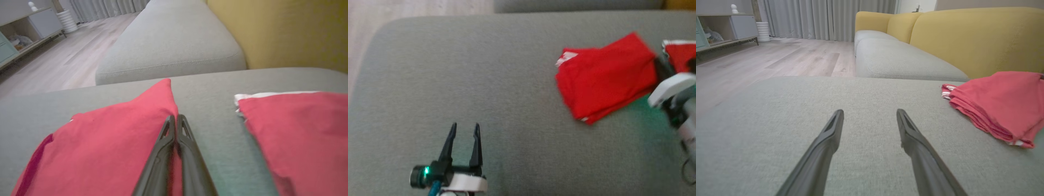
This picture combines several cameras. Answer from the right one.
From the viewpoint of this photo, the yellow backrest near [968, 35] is 73.7 centimetres away.
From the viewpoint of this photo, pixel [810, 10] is 294.9 centimetres away.
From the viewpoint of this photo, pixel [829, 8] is 297.7 centimetres away.
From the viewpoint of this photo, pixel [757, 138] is 18.3 centimetres away.
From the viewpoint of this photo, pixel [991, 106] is 24.3 centimetres away.
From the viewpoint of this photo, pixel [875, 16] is 242.1 centimetres away.
